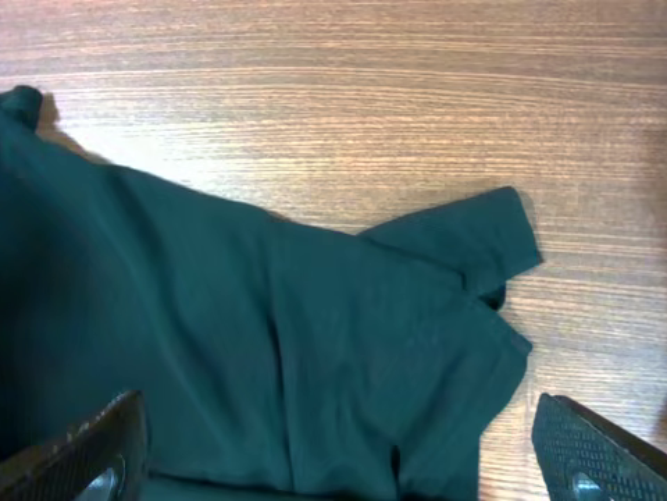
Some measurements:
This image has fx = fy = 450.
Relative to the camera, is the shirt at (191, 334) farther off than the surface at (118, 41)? No.
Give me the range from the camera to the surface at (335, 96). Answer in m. Estimated at 0.297m.
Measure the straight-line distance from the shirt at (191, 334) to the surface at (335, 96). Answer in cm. approx 17.9cm
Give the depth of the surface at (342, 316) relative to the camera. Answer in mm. Close to 268mm.
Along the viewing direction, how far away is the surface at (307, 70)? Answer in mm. Estimated at 304mm.
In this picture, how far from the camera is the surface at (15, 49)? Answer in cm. Approximately 35.2cm.
